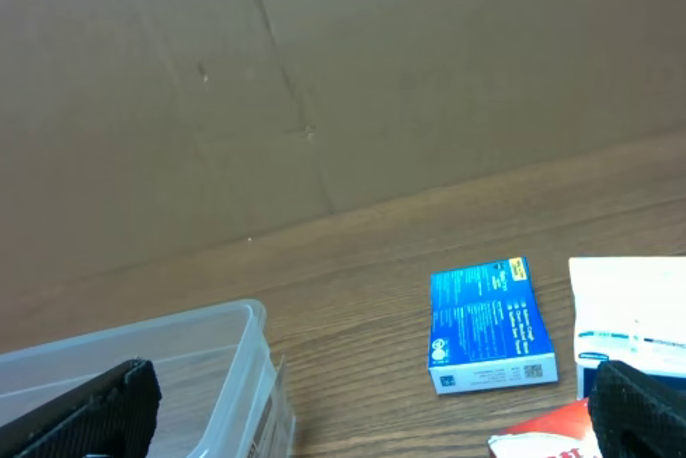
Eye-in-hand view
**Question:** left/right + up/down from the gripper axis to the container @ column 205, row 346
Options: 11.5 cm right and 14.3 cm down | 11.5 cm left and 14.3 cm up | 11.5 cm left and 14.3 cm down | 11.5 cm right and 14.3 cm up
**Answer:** 11.5 cm left and 14.3 cm down

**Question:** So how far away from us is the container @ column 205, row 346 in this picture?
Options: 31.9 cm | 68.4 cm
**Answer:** 31.9 cm

